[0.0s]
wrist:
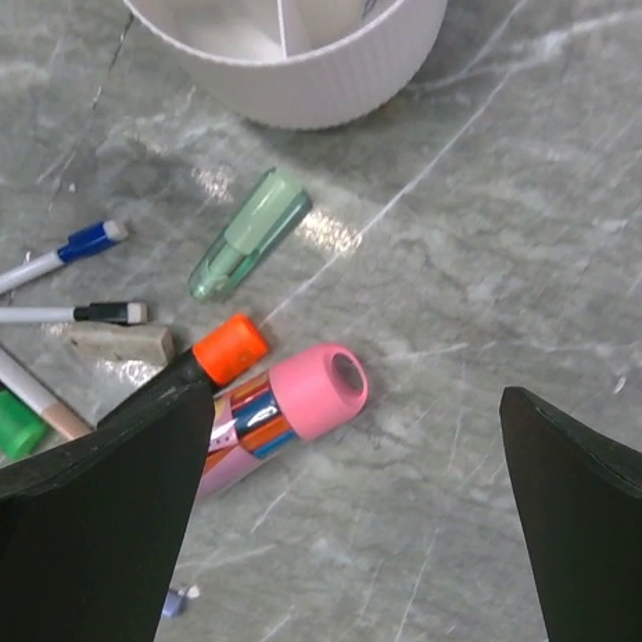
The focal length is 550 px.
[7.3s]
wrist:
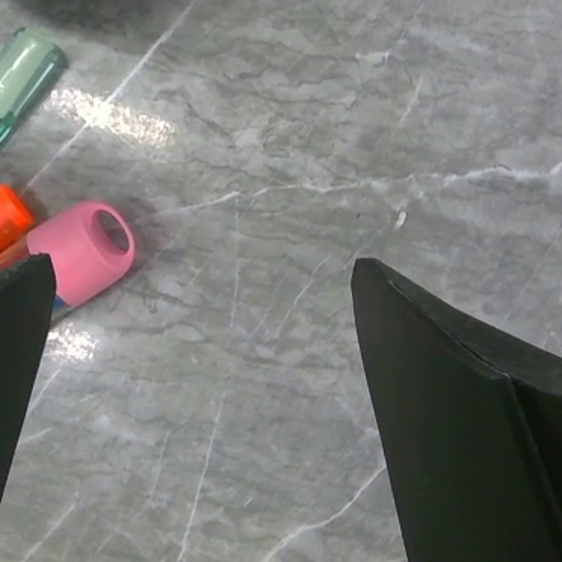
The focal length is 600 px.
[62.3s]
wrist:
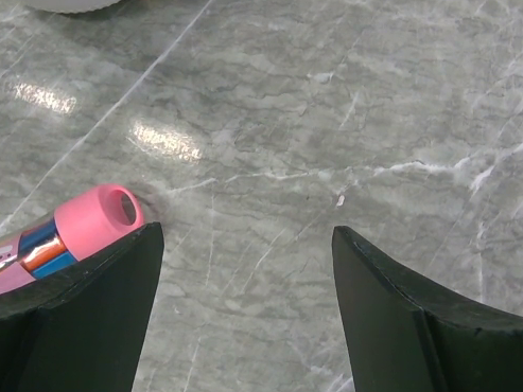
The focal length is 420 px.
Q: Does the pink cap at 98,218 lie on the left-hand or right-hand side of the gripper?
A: Left
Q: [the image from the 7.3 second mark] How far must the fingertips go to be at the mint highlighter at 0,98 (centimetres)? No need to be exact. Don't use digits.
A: Twenty centimetres
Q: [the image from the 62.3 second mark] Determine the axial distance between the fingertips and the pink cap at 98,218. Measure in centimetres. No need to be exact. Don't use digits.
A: Five centimetres
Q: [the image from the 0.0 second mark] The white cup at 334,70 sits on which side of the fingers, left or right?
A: Left
